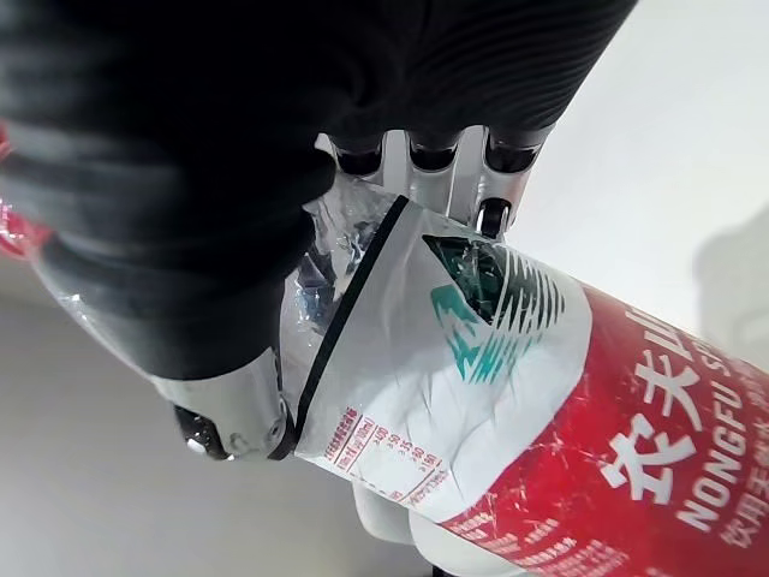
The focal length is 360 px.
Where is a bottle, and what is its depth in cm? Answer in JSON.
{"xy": [567, 432], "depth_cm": 8.6}
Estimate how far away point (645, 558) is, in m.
0.084
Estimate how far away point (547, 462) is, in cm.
8.7
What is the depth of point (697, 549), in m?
0.082
